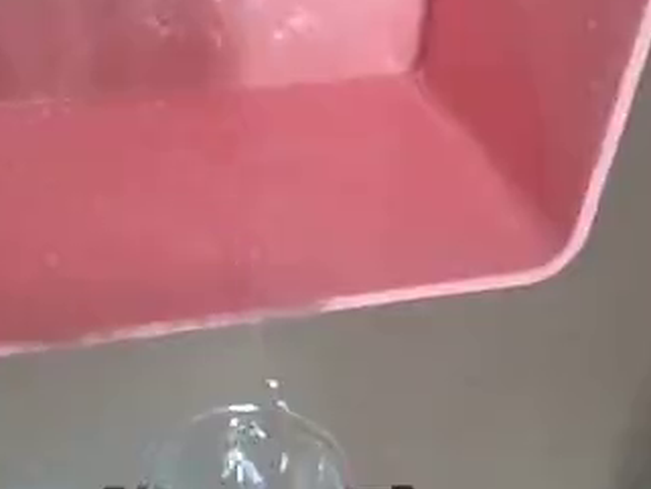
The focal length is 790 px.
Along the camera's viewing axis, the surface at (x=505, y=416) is 44.0 centimeters out.
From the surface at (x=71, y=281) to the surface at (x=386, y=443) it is 27.0 centimeters.
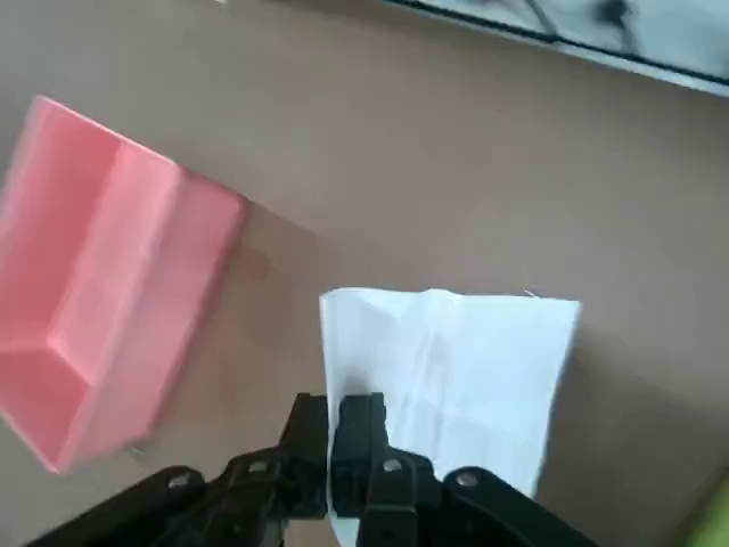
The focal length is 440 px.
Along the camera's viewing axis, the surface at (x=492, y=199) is 37.3 centimeters out.
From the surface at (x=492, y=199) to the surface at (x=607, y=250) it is 9.7 centimeters.
